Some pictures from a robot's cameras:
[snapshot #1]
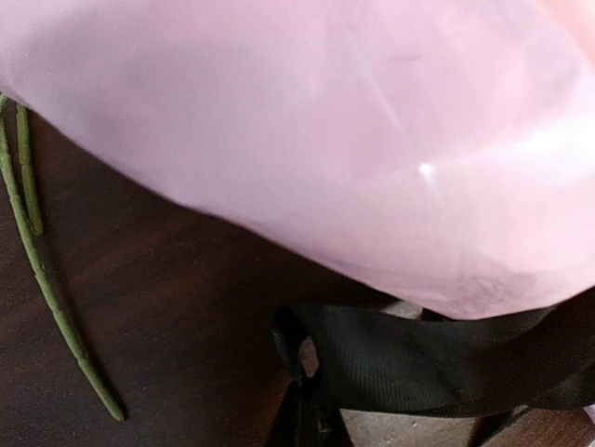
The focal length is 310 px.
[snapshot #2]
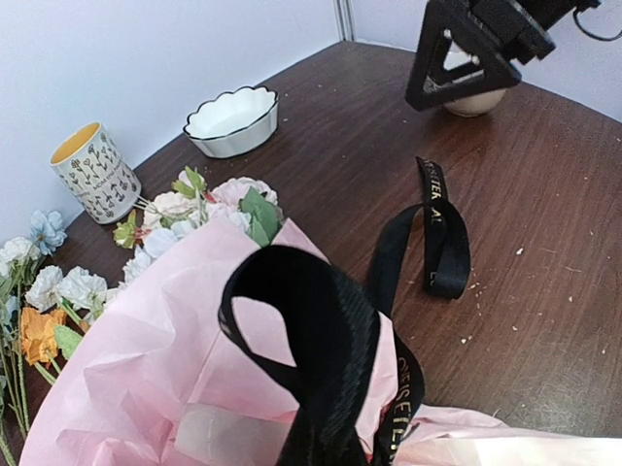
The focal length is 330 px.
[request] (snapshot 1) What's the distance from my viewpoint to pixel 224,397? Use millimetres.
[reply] 106 mm
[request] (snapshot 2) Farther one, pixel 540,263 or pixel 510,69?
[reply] Pixel 540,263
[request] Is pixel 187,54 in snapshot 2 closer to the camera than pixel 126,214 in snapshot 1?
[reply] No
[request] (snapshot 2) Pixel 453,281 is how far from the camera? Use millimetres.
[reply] 235 mm
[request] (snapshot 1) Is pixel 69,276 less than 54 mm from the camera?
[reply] No
